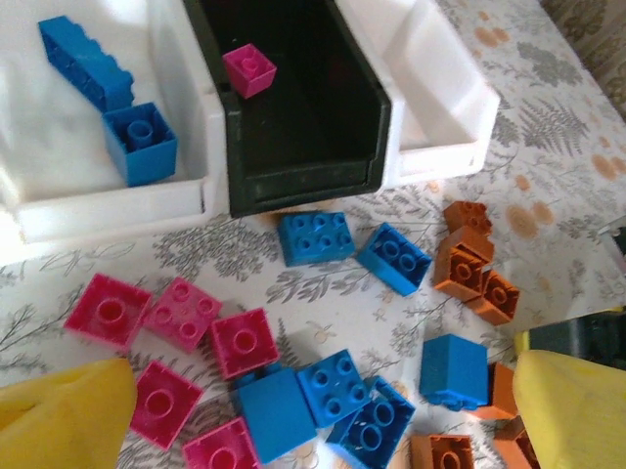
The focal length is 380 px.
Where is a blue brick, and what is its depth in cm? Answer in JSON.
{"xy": [389, 256], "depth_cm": 27.9}
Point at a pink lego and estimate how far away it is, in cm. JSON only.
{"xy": [111, 308], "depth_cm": 20.0}
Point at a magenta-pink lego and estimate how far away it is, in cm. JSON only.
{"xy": [168, 398], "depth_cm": 19.1}
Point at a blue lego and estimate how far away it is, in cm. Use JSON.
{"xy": [74, 54], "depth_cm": 24.2}
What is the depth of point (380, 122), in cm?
27.0
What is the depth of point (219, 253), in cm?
25.6
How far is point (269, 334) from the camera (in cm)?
22.1
